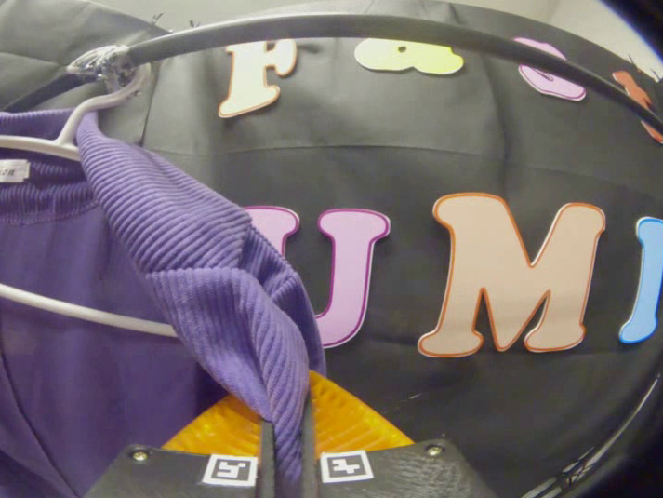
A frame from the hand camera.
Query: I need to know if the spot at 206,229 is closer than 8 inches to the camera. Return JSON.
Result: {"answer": true}
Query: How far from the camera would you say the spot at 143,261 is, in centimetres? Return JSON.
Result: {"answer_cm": 8.7}
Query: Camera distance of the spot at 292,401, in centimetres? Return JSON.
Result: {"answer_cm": 9.1}
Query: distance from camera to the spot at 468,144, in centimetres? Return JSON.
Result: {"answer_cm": 45.8}
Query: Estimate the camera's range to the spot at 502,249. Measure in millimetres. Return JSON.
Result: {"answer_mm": 418}
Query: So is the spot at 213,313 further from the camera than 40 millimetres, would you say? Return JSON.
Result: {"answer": true}
